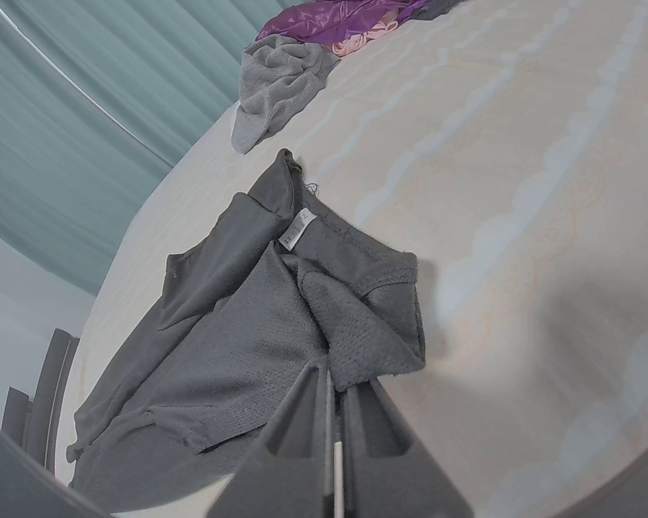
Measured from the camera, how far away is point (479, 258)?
96 millimetres

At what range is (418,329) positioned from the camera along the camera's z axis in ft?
0.315

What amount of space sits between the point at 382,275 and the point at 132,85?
5.840ft

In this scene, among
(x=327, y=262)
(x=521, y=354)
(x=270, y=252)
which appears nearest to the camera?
(x=521, y=354)

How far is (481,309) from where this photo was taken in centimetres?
8.7

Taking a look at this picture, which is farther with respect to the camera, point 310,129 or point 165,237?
point 165,237

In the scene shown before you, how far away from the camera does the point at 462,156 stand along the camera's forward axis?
0.405 ft

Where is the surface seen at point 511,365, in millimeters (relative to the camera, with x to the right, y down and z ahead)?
(65, 39, 72)

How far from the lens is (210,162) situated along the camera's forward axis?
511 millimetres

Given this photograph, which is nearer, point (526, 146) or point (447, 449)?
point (447, 449)

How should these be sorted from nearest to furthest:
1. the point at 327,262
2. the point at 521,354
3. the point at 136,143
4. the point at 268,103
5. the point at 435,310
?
1. the point at 521,354
2. the point at 435,310
3. the point at 327,262
4. the point at 268,103
5. the point at 136,143

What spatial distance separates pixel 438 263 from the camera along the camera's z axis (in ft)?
0.352

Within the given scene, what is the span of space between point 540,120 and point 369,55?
30.7 centimetres

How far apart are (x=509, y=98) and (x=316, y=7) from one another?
1.433ft

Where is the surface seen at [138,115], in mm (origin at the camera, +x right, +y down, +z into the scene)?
(-1141, -836, 1152)

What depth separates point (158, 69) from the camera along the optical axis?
3.368 feet

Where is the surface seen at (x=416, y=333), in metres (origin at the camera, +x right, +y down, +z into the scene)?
(0.037, 0.030, 0.095)

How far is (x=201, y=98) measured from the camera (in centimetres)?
121.8

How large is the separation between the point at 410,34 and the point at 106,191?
2011 mm

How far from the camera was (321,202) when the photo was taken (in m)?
0.175

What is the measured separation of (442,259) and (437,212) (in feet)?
0.090

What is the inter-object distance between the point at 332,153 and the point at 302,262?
114 millimetres

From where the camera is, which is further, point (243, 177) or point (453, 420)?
point (243, 177)
